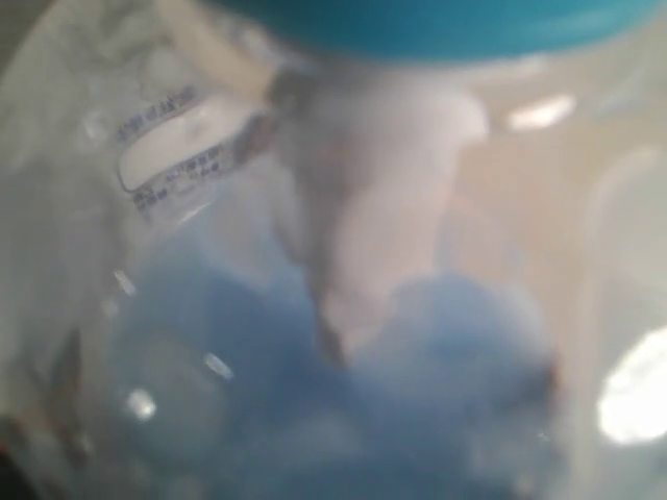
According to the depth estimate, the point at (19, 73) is nine inches from the camera.
